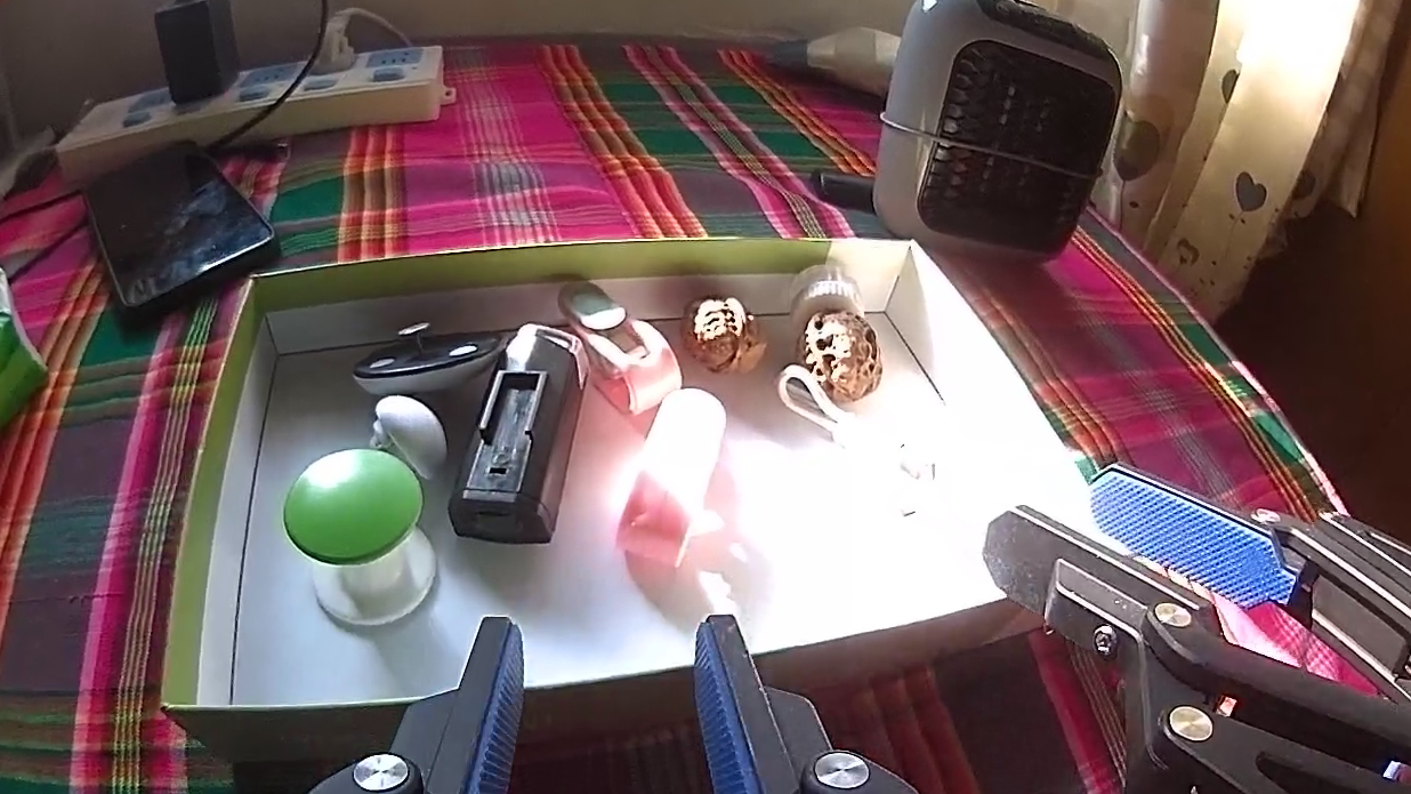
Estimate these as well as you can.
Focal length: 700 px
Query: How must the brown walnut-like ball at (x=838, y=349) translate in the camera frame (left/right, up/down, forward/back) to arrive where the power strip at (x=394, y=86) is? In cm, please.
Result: 19.4 cm to the left, then 17.4 cm up, then 12.7 cm forward.
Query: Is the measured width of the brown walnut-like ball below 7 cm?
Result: Yes.
